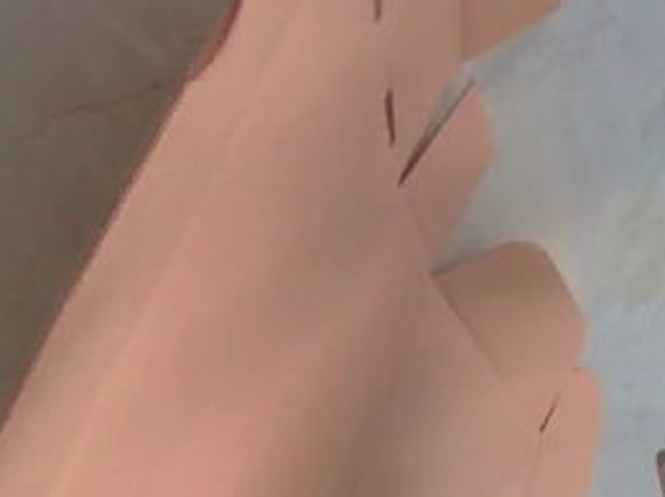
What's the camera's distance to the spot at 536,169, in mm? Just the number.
383
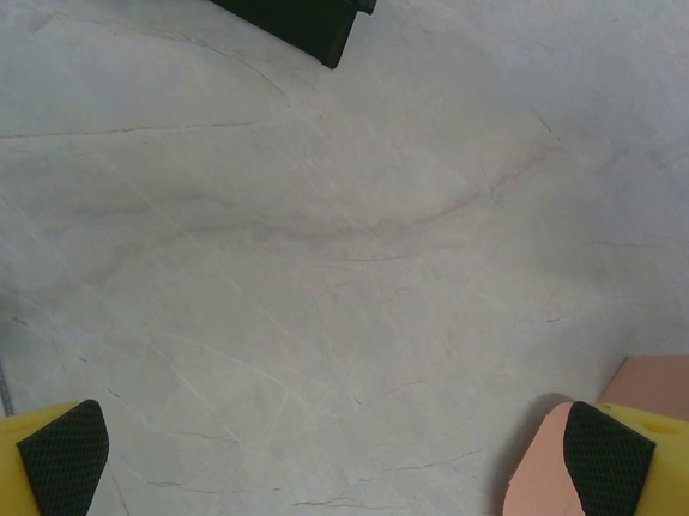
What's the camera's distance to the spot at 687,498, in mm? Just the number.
65
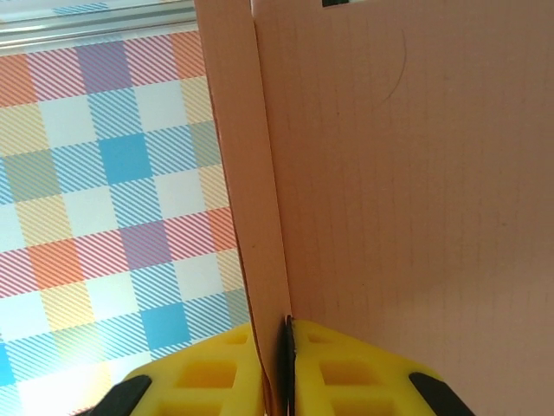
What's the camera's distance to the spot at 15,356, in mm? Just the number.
660
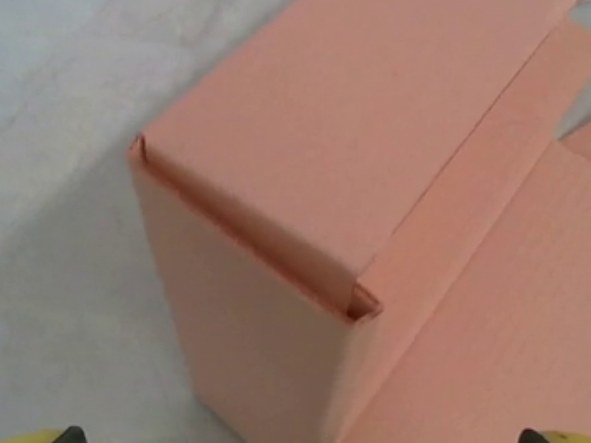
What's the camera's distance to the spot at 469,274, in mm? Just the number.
201
